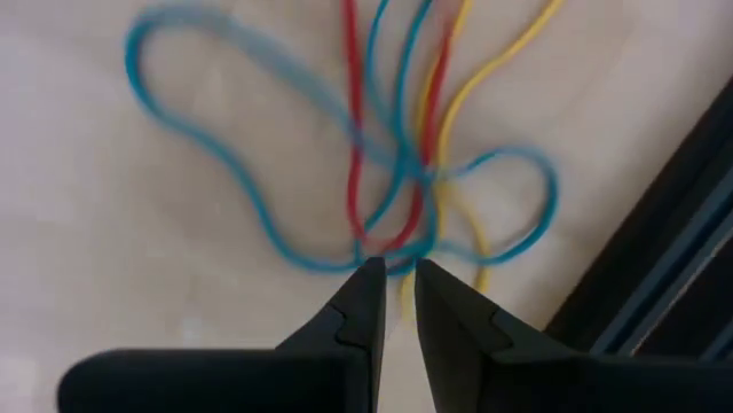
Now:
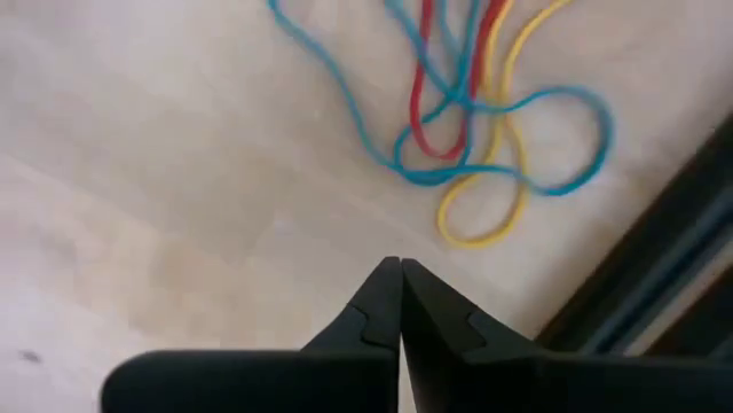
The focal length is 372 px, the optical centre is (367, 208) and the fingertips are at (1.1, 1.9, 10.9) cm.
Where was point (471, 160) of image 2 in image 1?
[423, 235]
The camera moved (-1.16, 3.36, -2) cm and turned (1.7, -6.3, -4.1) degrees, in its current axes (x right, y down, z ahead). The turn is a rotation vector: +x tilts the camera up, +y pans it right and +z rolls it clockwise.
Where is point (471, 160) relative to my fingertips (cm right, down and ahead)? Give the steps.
In image 1: (423, 235)
Lens distortion: small
Without the rotation = (423, 235) rotated by (-1.7, 6.3, 4.1) degrees = (463, 252)
Disparity in y = 252 - 160 = 92 px
Pixels from centre = 252 - 208 = 44 px
Depth = (focal length × move down - pixels from centre × move ahead) / disparity = (372 × 3.36 - 44 × (-2)) / 92 = (1249.92 - (-88)) / 92 = 1337.92 / 92 = 14.5 cm
Right of the camera = (x - centre x) × depth / focal length = (471 - 367) × 14.5 / 372 = 4.1 cm
Down from the camera = (y - centre y) × depth / focal length = (160 - 208) × 14.5 / 372 = -1.9 cm
Offset = (right, down, depth) - fingertips = (4.1, -1.9, 14.5) - (1.1, 1.9, 10.9) = (3.0, -3.8, 3.6) cm
Would the fingertips close on that exact spot? no
